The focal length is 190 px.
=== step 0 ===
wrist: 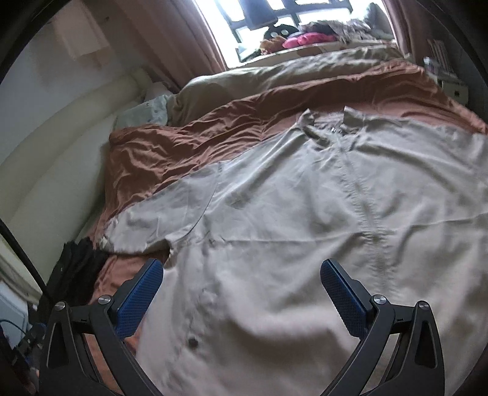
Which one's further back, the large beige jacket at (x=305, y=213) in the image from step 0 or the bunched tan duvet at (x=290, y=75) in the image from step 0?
the bunched tan duvet

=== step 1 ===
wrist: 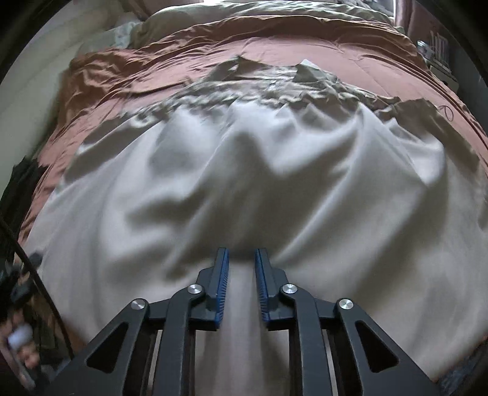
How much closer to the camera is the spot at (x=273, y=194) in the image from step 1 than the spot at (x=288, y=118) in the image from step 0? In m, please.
0.439 metres

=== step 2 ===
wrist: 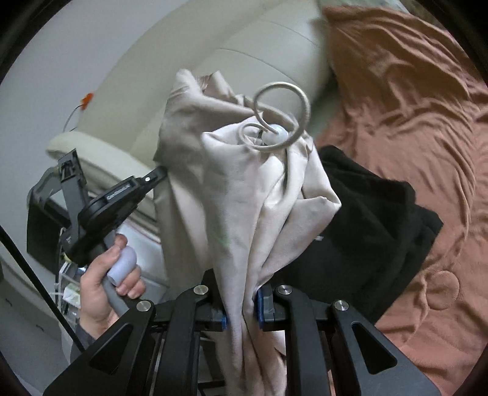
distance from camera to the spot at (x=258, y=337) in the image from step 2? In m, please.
0.079 metres

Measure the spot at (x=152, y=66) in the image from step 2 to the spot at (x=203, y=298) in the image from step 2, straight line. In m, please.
0.661 metres

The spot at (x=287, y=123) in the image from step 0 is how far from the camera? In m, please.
0.551 metres

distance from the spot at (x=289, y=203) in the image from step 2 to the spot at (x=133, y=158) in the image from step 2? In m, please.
0.600 metres

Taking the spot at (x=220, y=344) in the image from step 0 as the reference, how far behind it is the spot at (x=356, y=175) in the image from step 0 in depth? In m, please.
0.116 metres

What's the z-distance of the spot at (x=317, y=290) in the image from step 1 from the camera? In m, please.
0.099 metres

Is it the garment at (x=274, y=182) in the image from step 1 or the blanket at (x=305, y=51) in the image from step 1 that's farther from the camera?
the blanket

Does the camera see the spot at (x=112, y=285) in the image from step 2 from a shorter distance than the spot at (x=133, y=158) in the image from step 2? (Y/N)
Y

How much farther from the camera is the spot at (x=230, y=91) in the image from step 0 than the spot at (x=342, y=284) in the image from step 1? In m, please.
0.714 metres

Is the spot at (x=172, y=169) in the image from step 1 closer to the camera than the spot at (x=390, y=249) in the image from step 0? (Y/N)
Y

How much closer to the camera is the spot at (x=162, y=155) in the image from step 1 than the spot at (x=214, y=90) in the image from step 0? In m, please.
0.645 metres

